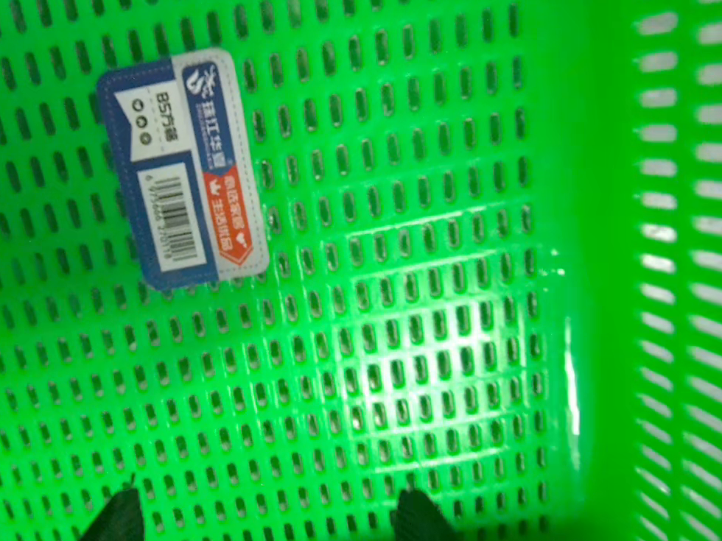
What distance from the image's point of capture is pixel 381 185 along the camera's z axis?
0.445ft

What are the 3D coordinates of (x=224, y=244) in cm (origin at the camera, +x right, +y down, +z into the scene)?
(-3.8, -0.7, 13.0)

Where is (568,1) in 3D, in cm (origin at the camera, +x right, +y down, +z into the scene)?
(5.0, -6.3, 13.0)

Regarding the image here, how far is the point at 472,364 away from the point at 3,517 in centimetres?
15.4

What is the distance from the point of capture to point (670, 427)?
0.144 metres

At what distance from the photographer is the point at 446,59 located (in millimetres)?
129

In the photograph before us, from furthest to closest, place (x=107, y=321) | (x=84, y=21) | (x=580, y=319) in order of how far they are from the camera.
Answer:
1. (x=580, y=319)
2. (x=107, y=321)
3. (x=84, y=21)

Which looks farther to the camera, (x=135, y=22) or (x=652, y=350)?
(x=652, y=350)

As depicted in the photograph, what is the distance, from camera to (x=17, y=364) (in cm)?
13.3

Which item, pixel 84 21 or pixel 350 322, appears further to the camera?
pixel 350 322

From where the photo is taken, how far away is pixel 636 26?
0.408ft

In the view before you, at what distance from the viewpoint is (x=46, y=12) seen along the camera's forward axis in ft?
0.366

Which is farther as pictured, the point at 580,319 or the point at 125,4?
the point at 580,319

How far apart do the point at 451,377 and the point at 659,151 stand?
0.075m

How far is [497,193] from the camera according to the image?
14.2cm

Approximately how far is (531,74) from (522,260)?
47mm

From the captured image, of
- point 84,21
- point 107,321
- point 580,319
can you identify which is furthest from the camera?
point 580,319

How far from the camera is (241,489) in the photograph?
6.10 inches

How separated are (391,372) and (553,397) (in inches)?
1.91

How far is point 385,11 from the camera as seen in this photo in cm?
12.3

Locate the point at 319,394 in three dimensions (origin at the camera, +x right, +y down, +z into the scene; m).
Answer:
(-0.014, 0.034, 0.150)

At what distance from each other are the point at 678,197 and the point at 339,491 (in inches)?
4.64

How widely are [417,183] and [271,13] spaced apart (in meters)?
0.057
